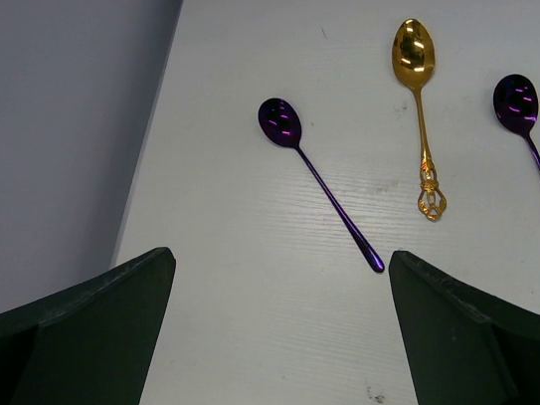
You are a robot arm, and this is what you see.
Operator: A horizontal scan of the image sees the gold spoon at <413, 48> before the dark purple spoon at <277, 117>. At which edge, left or right, does the scan finish?
Robot: Left.
Operator: For a person facing the camera, which one is on their right, the gold spoon at <413, 48> or the dark purple spoon at <277, 117>?
Robot: The dark purple spoon.
